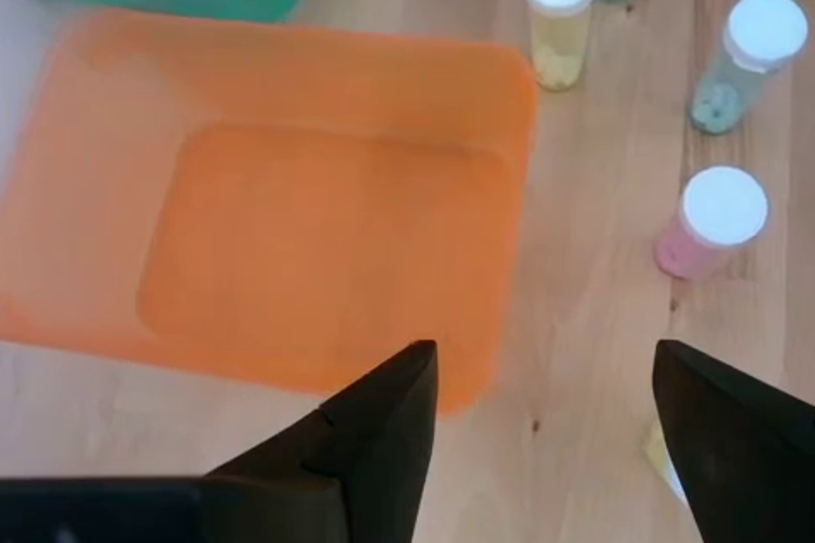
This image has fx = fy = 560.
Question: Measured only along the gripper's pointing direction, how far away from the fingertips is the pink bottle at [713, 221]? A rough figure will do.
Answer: 77 mm

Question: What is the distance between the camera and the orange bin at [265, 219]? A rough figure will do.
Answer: 258 mm

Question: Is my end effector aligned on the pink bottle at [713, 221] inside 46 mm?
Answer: No

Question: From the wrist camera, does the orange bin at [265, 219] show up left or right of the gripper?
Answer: Left

